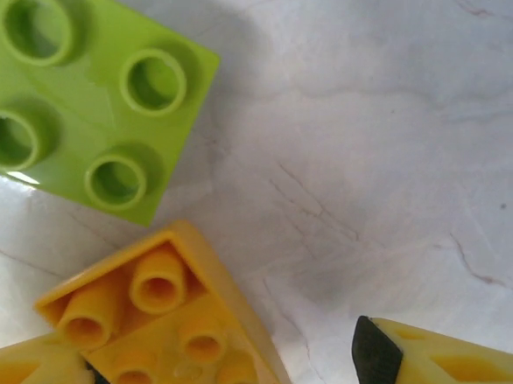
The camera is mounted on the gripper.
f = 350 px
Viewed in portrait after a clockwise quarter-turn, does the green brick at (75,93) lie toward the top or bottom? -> Top.
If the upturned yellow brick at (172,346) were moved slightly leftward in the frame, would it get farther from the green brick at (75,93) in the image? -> No.
